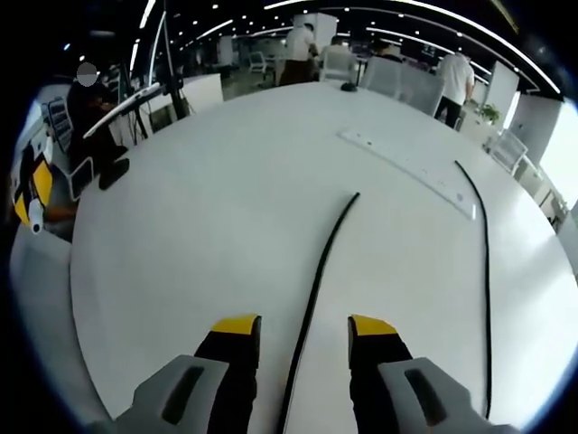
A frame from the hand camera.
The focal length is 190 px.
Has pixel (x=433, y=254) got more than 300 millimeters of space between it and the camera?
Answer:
no
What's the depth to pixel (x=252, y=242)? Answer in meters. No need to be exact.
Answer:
0.19 meters
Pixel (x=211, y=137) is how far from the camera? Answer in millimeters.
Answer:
344 millimeters
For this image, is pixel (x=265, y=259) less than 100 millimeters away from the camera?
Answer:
no
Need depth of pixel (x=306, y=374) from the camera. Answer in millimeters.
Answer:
118 millimeters
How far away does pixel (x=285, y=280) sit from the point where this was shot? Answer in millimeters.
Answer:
170 millimeters
